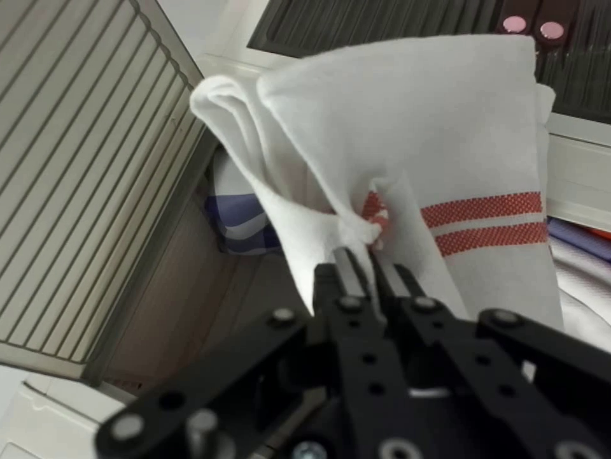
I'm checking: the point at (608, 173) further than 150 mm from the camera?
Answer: yes
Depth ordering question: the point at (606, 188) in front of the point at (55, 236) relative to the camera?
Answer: no
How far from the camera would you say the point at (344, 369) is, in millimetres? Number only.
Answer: 94
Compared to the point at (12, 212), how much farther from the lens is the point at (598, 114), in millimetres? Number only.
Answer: 121
